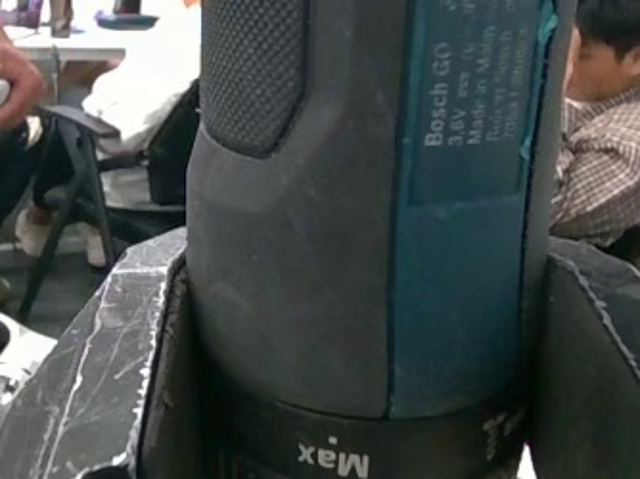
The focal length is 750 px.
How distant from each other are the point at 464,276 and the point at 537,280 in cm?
1.1

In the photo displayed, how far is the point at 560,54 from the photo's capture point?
0.217ft

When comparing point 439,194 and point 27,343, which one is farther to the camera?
point 27,343

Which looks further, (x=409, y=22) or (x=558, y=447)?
(x=558, y=447)

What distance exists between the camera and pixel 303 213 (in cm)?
6.7

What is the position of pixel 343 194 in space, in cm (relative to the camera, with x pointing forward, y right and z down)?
(6.5, 0.2, -0.4)

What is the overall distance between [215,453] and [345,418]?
0.02m

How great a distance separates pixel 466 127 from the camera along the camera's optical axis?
2.52 inches

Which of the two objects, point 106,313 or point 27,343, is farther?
point 27,343

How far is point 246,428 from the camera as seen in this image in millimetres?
81

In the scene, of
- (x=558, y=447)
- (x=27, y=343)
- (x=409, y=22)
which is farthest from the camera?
(x=27, y=343)

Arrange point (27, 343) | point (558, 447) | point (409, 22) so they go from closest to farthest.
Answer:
point (409, 22), point (558, 447), point (27, 343)

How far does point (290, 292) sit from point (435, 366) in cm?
1.6

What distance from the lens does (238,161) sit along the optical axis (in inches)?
2.72

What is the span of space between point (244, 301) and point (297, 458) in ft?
0.06

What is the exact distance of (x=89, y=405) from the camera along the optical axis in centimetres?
6.4

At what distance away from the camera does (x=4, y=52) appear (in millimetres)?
786

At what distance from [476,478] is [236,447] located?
0.084 ft

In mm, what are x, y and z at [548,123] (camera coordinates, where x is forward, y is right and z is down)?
(69, 21, -11)

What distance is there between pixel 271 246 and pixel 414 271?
0.01 meters

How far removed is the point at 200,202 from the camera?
2.94 inches

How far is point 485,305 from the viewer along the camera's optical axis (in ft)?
0.24

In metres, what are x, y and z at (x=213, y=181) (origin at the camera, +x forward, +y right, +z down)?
(0.072, -0.010, -0.006)
